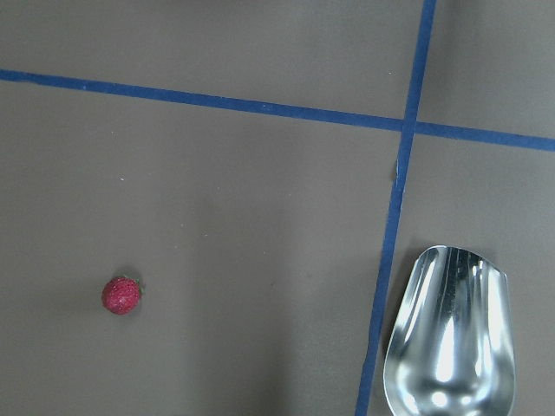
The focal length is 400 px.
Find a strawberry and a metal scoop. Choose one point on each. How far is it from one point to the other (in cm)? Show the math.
Strawberry: at (122, 290), depth ≈ 34.2 cm
Metal scoop: at (449, 359), depth ≈ 31.9 cm
Gap across the image ≈ 27.4 cm
Depth gap = 34.2 − 31.9 = 2.3 cm
Straight-line distance = √(gap across the image² + depth gap²) = √(27.4² + 2.3²) = 27.5 cm
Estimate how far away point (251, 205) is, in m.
0.349
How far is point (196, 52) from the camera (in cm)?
34.9
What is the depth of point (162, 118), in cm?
35.4
